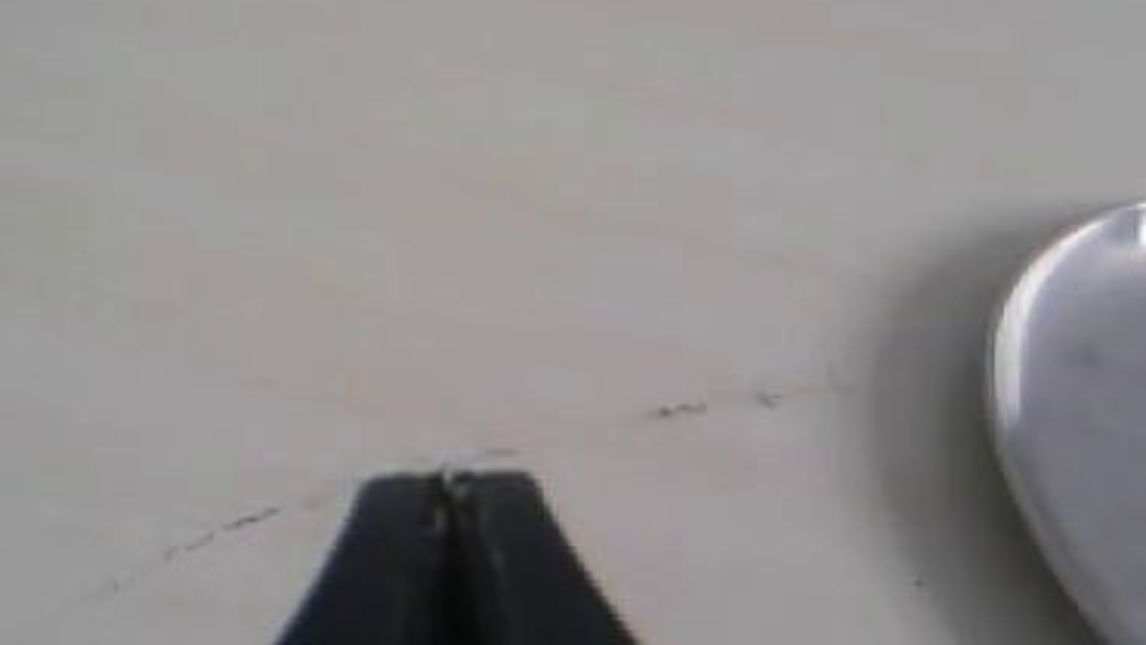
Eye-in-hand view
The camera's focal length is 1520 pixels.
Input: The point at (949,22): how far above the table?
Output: 0.0 cm
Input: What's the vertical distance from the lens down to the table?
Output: 26.3 cm
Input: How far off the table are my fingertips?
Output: 16.7 cm
